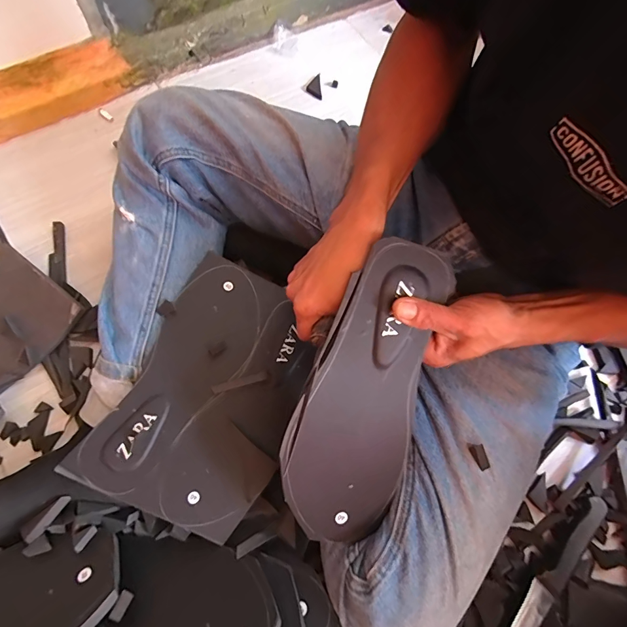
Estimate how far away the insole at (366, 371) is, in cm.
29.7
